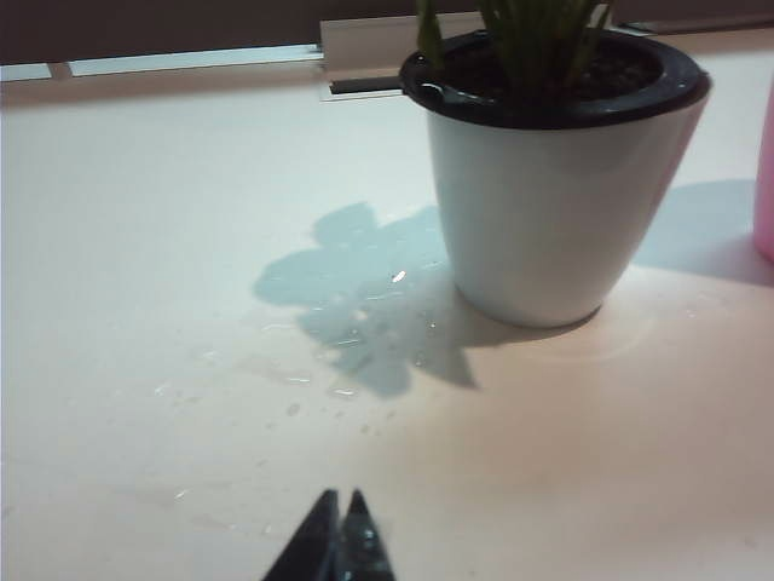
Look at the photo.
If the hand keeps moving straight where it points, how far until the fingertips are level with the pot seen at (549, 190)?
Answer:
roughly 6.2 inches
If the hand keeps moving straight where it points, how far until the fingertips are level with the plant?
Answer:
roughly 7.4 inches
Operator question: is the pot to the gripper's left in this view? Reply YES or NO.
Answer:
NO
Gripper needs to face the plant. What's the shift across and up/down?
Answer:
right 2.7 inches, up 2.4 inches
